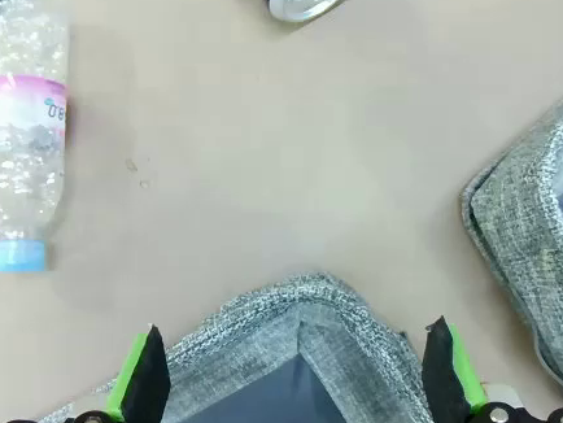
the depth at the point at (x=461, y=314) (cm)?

Roughly 22.6 cm.

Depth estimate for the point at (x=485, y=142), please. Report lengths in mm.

Roughly 235 mm.

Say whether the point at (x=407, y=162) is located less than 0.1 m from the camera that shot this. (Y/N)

N.

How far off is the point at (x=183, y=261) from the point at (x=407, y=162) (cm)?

Roughly 13.0 cm.

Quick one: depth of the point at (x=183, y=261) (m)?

Roughly 0.249 m.

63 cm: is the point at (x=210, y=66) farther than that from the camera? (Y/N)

N.

